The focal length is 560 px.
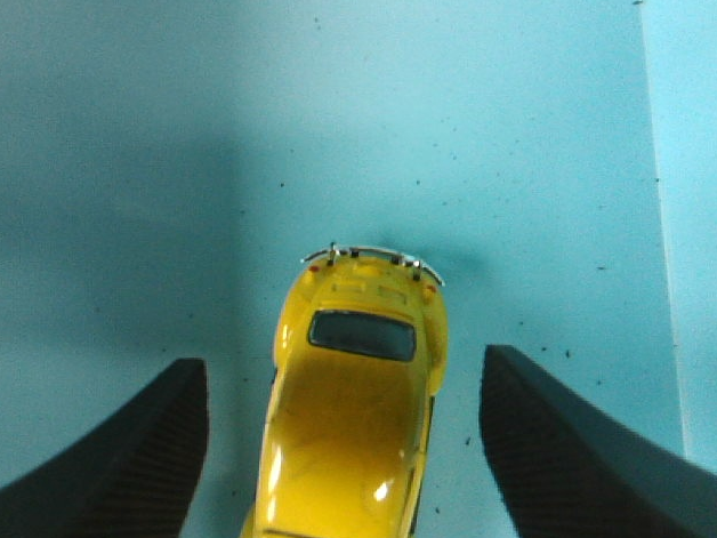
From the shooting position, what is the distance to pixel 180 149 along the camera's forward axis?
18.8 centimetres

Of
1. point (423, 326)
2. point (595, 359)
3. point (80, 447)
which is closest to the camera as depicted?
point (80, 447)

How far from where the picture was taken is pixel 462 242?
0.179m

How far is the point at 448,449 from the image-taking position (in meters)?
0.177

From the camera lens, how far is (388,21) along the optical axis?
0.183 meters

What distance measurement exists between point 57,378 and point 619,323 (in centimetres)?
18.1

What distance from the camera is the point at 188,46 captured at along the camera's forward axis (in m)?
0.189

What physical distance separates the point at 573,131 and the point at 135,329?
156 millimetres

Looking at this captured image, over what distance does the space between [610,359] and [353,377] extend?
0.087m

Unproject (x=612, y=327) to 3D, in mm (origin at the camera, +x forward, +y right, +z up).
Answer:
(174, 78, -18)

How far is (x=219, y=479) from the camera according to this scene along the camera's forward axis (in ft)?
0.602

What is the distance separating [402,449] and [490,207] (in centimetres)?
8.4

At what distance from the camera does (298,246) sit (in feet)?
0.601

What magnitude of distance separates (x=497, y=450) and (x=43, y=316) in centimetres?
15.5

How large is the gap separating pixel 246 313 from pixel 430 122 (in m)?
0.087

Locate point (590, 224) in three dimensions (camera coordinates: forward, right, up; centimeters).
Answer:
(17.5, 7.3, 1.4)

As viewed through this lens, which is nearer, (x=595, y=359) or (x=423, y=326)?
(x=423, y=326)

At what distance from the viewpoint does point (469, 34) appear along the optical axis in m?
0.181

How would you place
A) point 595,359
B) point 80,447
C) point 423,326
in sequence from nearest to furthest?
point 80,447, point 423,326, point 595,359

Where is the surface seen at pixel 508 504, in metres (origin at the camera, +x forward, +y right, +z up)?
(0.103, 0.027, -0.042)

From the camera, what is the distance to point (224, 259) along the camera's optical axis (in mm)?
185
